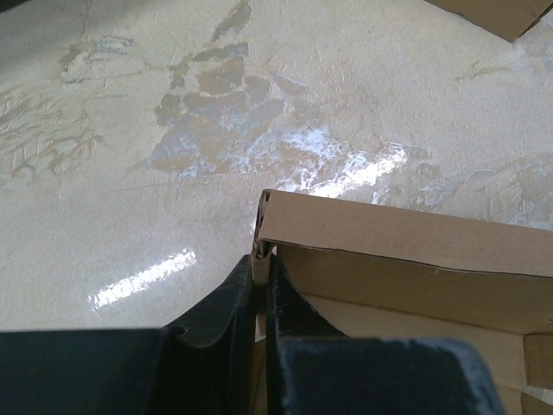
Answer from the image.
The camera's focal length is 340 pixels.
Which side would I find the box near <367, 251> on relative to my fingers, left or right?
right
